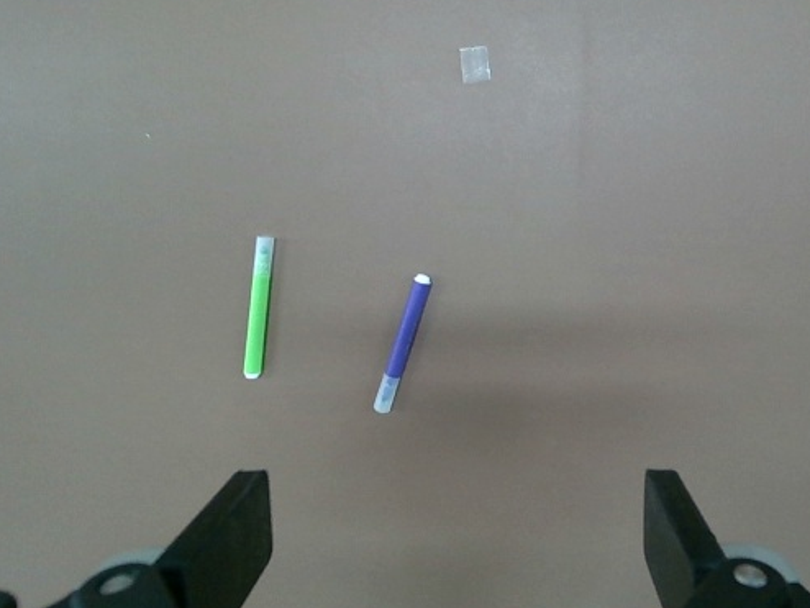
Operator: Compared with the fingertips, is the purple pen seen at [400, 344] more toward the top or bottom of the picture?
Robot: The purple pen seen at [400, 344] is closer to the top edge than the fingertips.
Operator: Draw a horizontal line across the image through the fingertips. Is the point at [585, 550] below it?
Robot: Yes.
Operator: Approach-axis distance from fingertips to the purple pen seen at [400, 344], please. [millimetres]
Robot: Around 406 mm to go.
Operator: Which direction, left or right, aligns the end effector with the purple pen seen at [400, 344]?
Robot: Left, no doubt.
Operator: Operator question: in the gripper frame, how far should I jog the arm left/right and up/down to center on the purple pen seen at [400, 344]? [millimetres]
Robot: The gripper should go 79 mm left and 64 mm down.
